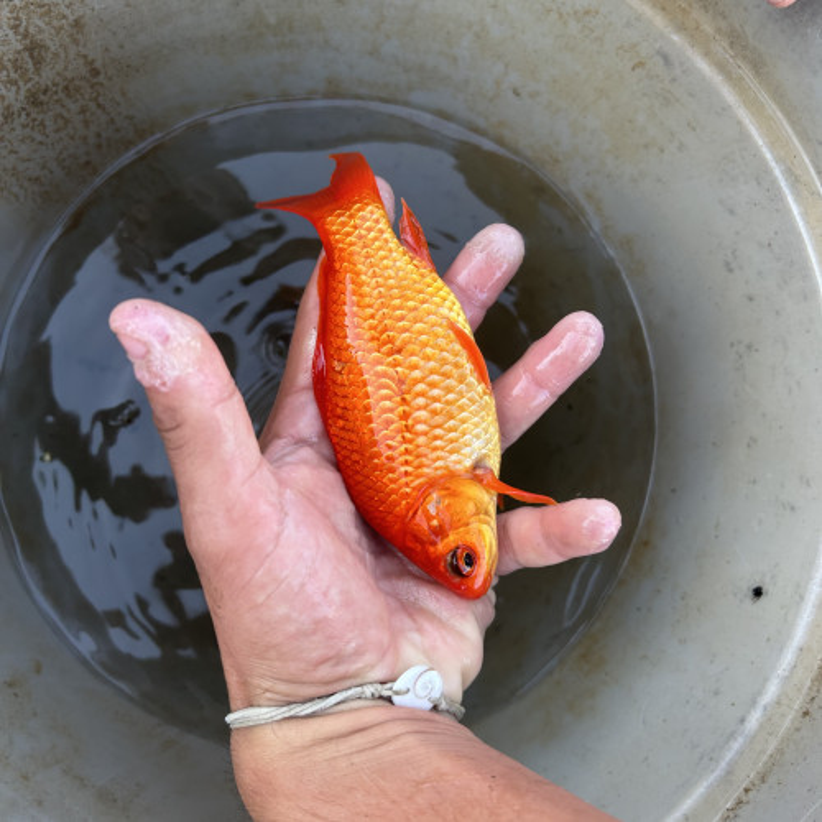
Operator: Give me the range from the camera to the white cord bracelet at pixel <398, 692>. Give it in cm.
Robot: I'd say 34.3 cm.
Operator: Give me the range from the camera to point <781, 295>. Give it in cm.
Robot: I'd say 41.1 cm.
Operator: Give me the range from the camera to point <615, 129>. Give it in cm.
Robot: I'd say 42.8 cm.
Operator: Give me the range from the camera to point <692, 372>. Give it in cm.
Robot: I'd say 43.1 cm.
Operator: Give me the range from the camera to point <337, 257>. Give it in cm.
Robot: I'd say 33.8 cm.
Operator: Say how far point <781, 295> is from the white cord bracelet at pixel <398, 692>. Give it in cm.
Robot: Around 19.2 cm, point to point.
